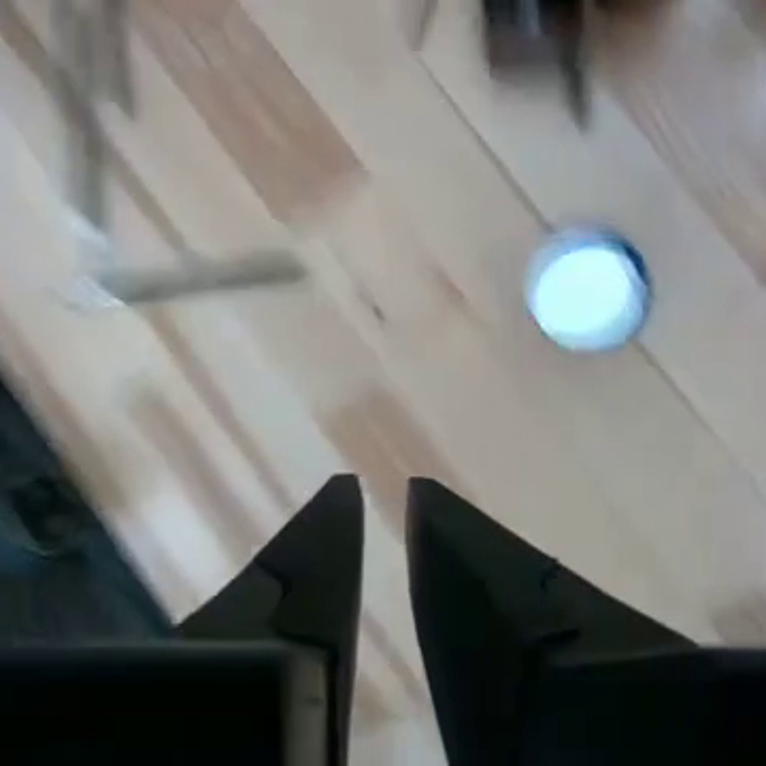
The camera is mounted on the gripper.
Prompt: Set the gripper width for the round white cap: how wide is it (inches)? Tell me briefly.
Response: roughly 1.2 in

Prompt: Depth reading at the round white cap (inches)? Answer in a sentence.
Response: Its depth is about 6.9 in.

